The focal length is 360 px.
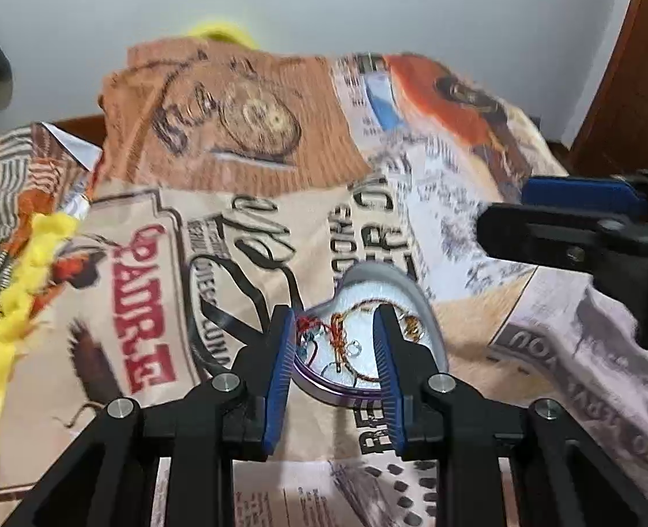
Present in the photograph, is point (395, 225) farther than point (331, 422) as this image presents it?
Yes

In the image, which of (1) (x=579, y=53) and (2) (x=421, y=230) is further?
(1) (x=579, y=53)

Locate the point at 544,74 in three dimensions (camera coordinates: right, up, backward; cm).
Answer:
(118.5, 98.5, -142.4)

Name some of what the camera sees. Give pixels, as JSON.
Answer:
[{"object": "yellow cloth", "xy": [7, 317]}]

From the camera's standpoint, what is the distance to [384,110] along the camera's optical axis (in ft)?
1.99

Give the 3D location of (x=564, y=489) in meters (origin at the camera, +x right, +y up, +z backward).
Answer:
(0.042, -0.042, -0.043)

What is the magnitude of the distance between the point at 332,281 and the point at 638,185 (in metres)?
0.22

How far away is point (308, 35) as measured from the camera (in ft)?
3.70

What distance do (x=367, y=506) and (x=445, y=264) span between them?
0.669ft

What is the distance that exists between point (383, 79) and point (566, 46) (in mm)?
1543

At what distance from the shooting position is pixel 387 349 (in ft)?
0.32

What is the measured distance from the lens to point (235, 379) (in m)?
0.08

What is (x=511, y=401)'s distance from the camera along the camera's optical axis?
189 mm

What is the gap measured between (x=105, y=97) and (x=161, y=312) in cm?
37.0

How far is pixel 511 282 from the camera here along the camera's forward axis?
0.881 ft

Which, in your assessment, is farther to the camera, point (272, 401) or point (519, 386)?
point (519, 386)

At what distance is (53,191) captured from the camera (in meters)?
0.58

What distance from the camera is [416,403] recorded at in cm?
7.4
